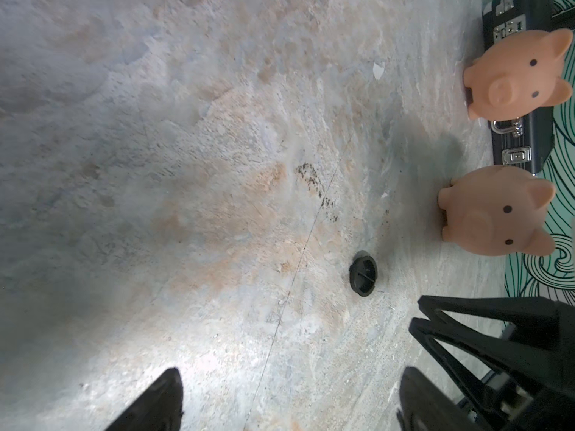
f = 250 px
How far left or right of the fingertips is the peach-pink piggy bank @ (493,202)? 23.3 cm right
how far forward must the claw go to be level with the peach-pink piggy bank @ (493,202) ~21.1 cm
